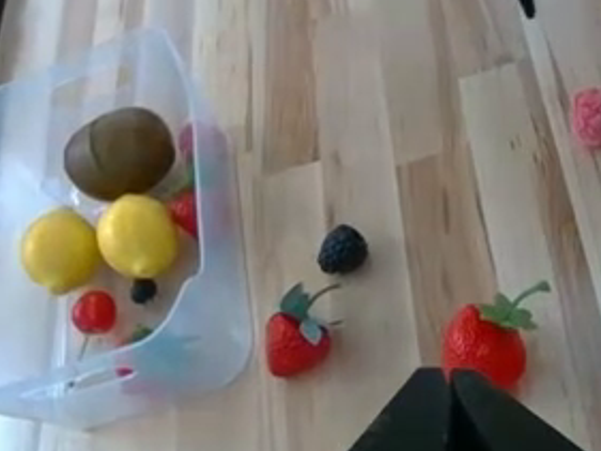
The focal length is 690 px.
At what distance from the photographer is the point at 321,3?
0.482m

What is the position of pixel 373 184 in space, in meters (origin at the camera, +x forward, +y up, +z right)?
(0.389, 0.022, 0.041)

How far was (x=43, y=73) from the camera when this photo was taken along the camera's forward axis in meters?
0.434

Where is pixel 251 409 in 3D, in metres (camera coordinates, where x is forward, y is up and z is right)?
(0.350, -0.093, -0.024)

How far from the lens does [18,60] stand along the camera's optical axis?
1.923 feet

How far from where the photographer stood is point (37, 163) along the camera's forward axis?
1.531ft

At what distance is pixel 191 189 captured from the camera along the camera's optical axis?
0.426 meters

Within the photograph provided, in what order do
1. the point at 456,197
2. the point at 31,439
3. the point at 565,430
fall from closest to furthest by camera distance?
1. the point at 565,430
2. the point at 456,197
3. the point at 31,439

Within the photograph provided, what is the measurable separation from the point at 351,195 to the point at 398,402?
0.306 meters

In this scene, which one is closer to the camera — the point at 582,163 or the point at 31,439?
the point at 582,163

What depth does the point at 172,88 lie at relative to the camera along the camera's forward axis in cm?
47.4

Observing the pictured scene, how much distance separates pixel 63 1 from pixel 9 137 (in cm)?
21.2

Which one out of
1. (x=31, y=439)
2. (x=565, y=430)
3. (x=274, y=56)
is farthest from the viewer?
(x=274, y=56)

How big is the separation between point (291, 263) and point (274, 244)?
0.060 ft

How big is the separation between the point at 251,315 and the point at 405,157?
122 mm

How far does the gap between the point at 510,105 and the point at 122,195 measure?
226 millimetres

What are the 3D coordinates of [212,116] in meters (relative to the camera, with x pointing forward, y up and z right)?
(0.447, 0.067, -0.052)

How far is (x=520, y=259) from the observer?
1.084ft

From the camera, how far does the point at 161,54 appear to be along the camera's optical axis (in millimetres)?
455

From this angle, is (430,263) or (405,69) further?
(405,69)

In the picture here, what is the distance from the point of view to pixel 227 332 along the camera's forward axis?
0.341 metres

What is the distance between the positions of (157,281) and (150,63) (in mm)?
141

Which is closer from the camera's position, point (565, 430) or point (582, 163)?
point (565, 430)
